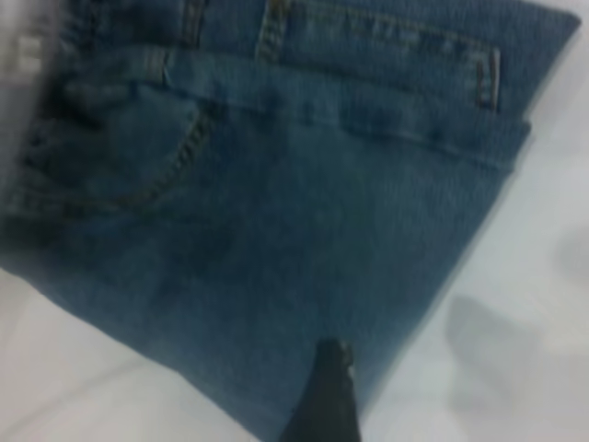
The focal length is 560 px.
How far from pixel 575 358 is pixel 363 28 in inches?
7.14

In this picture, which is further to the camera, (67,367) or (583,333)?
(67,367)

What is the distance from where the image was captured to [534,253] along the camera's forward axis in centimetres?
25.7

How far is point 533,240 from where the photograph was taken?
0.257 meters

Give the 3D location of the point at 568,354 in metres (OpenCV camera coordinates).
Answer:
(0.122, 0.056, 0.247)

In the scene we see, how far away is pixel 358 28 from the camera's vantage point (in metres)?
0.281

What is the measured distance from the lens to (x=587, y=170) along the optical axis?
0.821 feet

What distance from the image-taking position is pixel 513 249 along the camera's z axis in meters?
0.260

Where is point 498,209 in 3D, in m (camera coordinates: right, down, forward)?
(0.097, -0.008, 0.262)

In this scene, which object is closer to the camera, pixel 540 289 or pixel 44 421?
pixel 540 289

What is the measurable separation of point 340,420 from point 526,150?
0.208m

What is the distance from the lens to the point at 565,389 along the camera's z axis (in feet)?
0.808

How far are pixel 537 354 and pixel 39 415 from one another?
0.953 ft

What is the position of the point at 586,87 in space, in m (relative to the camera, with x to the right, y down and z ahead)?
(0.133, -0.062, 0.252)

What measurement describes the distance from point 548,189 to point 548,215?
0.039 ft

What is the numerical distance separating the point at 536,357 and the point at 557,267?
0.136 feet

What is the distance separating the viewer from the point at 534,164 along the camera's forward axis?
259 mm

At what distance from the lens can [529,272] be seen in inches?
10.11

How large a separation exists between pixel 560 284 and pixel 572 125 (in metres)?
0.072

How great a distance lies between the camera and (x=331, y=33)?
0.937 ft

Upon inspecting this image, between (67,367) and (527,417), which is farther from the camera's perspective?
(67,367)
